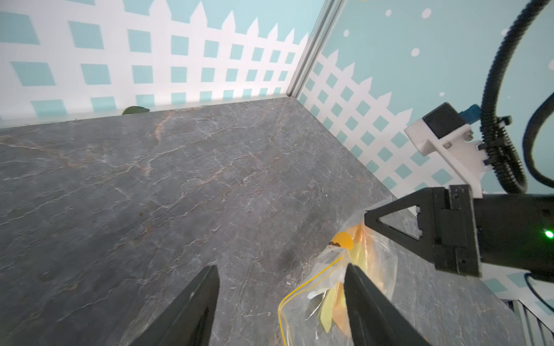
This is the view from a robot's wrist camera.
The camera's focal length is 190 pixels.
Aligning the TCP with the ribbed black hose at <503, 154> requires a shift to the right.
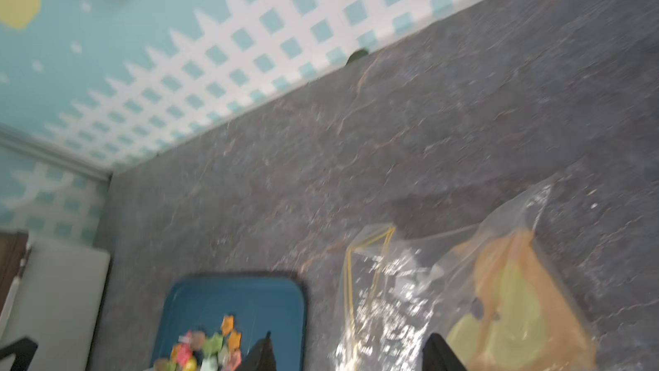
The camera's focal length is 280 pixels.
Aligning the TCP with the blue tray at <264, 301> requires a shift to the left.
